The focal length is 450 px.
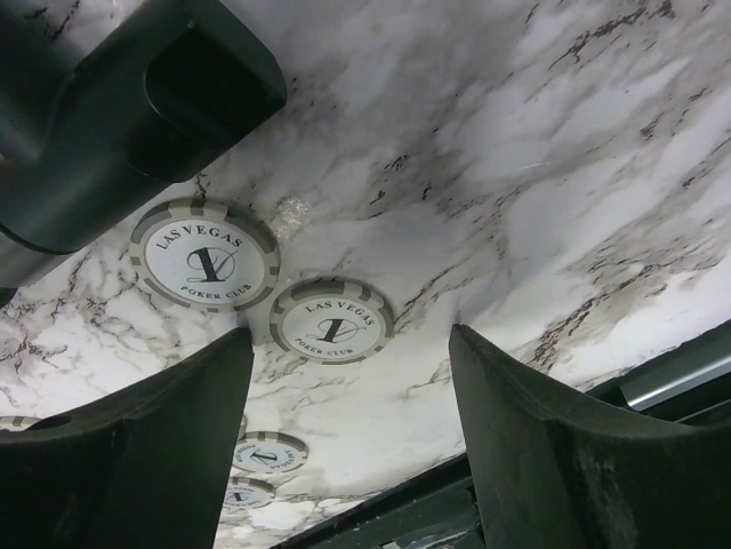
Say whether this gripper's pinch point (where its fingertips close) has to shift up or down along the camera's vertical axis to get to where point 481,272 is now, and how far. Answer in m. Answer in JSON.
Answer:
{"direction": "up", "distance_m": 0.021}

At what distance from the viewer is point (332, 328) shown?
0.146 metres

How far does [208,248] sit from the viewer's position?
12.3cm

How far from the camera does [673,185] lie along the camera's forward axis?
114 mm

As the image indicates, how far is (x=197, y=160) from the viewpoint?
0.264ft

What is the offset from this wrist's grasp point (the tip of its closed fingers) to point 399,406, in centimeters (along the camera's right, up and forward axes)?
(1.9, -3.5, 4.0)

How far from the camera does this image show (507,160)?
0.107 meters

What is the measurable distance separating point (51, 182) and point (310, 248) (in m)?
0.061

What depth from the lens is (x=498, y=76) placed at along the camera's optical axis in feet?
0.305

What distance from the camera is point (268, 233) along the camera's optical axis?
0.120 m

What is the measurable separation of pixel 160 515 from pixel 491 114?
10.5cm

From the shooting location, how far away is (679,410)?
19.4 centimetres

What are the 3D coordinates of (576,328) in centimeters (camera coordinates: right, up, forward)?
(7.3, -1.8, 15.6)

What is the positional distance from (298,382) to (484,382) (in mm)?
91

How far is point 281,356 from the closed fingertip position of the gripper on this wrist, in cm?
2.9

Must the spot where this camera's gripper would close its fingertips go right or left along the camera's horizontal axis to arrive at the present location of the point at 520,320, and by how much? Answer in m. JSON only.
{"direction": "right", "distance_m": 0.057}

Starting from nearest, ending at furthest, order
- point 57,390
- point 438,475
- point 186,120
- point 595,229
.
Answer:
point 186,120 → point 595,229 → point 57,390 → point 438,475

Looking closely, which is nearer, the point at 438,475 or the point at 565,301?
the point at 565,301

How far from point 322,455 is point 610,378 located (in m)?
0.136

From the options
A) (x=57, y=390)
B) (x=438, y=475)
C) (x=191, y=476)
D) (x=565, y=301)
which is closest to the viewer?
(x=191, y=476)

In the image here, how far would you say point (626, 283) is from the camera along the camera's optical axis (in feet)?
0.459

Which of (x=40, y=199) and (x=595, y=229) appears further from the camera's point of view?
(x=595, y=229)

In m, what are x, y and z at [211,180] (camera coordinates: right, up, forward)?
(-0.038, 0.023, 0.108)

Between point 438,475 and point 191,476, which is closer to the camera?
point 191,476

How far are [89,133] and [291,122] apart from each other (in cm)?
4.0

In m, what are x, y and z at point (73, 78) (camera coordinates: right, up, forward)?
(-0.050, 0.034, 0.075)
